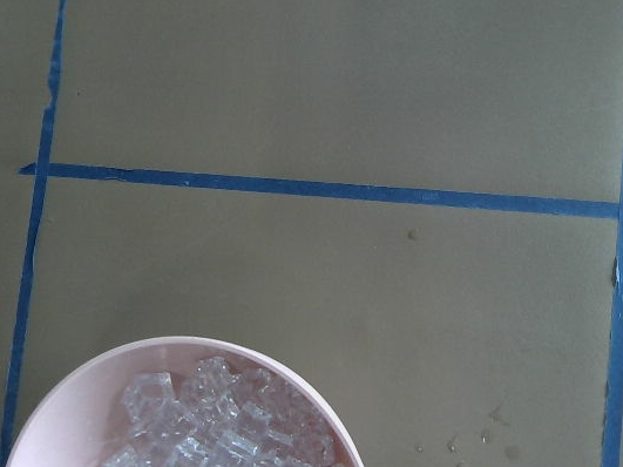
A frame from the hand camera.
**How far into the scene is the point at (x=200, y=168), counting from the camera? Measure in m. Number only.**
0.386

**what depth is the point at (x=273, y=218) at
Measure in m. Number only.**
0.374

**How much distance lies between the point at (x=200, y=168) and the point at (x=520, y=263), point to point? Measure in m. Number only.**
0.226

